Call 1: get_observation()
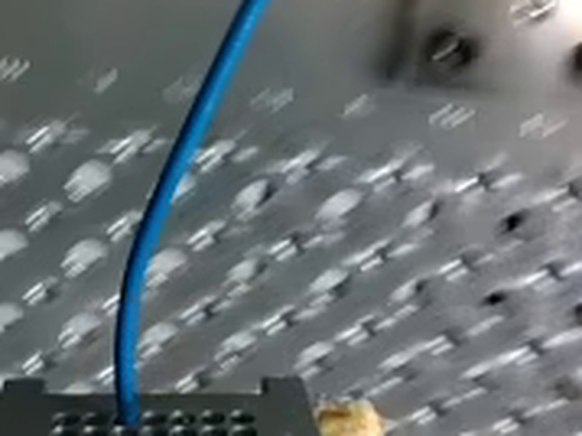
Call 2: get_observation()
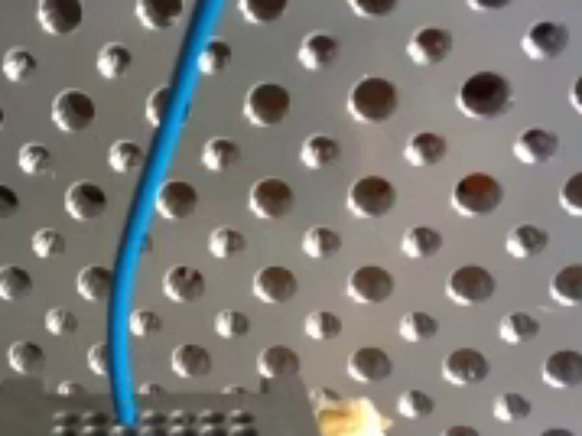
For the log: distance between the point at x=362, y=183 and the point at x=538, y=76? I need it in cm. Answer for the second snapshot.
Around 3.8 cm.

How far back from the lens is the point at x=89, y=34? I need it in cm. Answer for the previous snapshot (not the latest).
Around 21.8 cm.

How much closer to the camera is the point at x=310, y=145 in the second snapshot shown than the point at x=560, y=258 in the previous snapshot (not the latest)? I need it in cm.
3.9 cm.

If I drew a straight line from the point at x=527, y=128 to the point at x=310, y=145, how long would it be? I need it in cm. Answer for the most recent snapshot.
Around 4.1 cm.

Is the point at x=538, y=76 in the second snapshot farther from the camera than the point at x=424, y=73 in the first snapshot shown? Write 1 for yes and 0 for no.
0

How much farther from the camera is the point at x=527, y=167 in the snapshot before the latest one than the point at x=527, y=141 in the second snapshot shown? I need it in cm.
3.1 cm.

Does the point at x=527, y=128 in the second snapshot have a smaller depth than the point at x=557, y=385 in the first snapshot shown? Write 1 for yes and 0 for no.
1

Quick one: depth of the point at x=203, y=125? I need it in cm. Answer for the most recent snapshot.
Around 19.6 cm.

